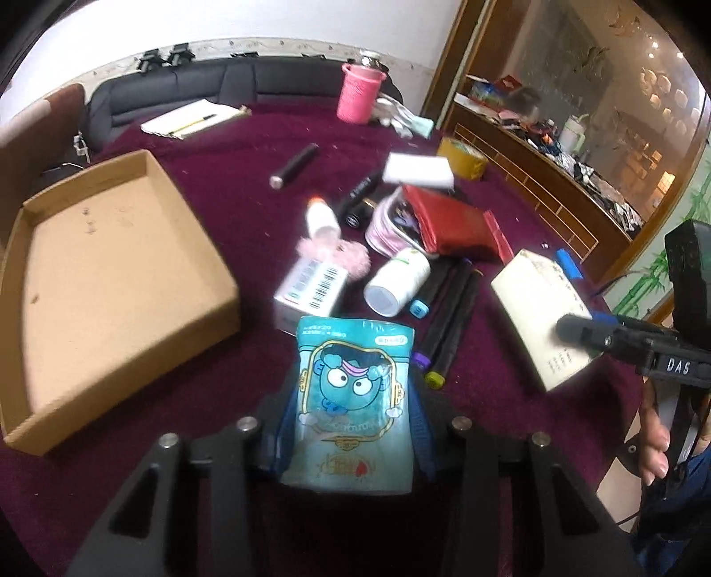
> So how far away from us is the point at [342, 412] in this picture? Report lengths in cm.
From the lens, the point at [342, 412] is about 9.8 centimeters away.
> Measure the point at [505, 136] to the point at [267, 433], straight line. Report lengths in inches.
Straight-line distance, the point at [505, 136] to the point at [267, 433]: 54.2 inches.
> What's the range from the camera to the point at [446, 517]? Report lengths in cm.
The camera is separated from the point at [446, 517] by 12.6 centimeters.
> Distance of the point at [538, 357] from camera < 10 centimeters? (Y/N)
N
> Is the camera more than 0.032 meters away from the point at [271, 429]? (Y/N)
Y
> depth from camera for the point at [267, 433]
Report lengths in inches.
Along the camera's viewing axis, the point at [267, 433] is 3.0 inches out.
